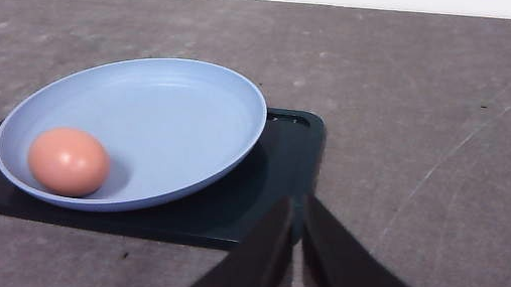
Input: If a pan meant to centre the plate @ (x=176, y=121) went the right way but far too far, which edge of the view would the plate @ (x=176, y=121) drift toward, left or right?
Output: Right
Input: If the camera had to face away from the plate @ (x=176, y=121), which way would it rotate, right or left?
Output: Right
